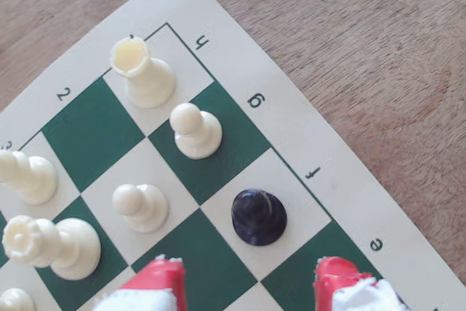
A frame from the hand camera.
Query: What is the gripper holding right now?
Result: The gripper isn't holding anything.
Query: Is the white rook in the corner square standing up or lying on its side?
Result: The white rook is standing upright.
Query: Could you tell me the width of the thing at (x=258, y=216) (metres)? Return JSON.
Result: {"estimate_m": 0.022}
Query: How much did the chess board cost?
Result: I can't tell what the chess board cost from the photo.
